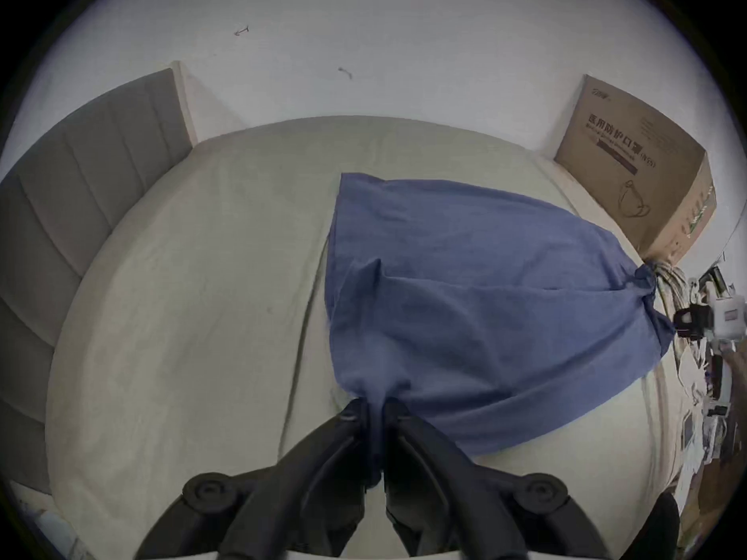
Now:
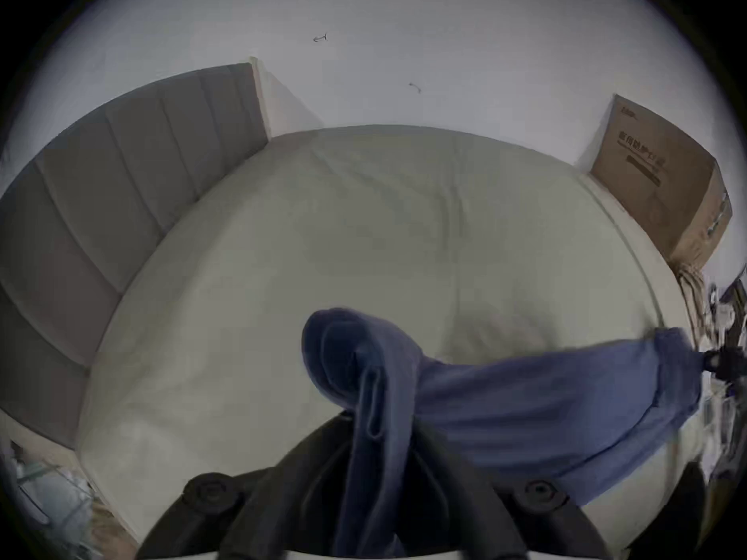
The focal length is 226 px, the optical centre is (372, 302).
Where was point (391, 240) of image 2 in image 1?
[241, 284]
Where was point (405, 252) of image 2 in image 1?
[250, 302]
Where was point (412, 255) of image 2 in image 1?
[257, 307]
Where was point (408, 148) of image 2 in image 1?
[323, 142]
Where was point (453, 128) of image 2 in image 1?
[389, 114]
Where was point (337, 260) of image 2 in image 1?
[183, 318]
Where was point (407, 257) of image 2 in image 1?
[250, 311]
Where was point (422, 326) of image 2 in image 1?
[249, 415]
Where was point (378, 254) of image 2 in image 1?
[221, 309]
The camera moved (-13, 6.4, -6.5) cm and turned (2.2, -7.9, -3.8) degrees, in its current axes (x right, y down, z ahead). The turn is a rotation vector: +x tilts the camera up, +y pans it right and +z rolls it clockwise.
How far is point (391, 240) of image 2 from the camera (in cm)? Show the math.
Same point in image 1: (241, 284)
Lens distortion: too large to triangulate
Depth ≈ 29.1 cm
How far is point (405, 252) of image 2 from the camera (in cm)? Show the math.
Same point in image 1: (250, 302)
Lens distortion: too large to triangulate
Depth ≈ 27.7 cm
